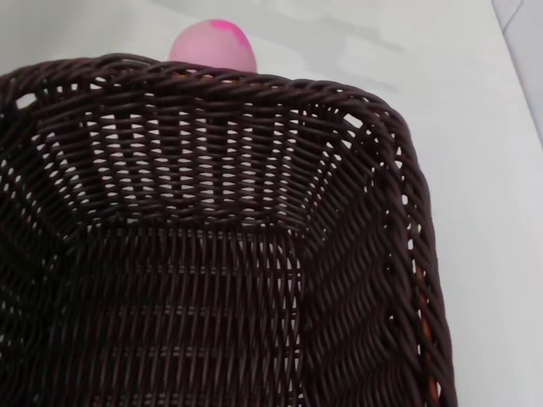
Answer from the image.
The distance from the camera to the spot at pixel [290, 153] comes out to two hundred eighty-six millimetres.
The peach near [212, 47] appears at a camera distance of three hundred thirty-eight millimetres.
Measured from the camera, the empty basket near [212, 280] is three hundred three millimetres away.
Relative to the camera, the spot at pixel [339, 358] sits at a depth of two hundred fifty-four millimetres.
Measured from the camera, the spot at pixel [134, 249] is three hundred six millimetres away.
Taking depth into account, the peach near [212, 47] and the empty basket near [212, 280] are one hundred fifty-two millimetres apart.
The spot at pixel [303, 64] appears at a camera distance of four hundred fifty-four millimetres.
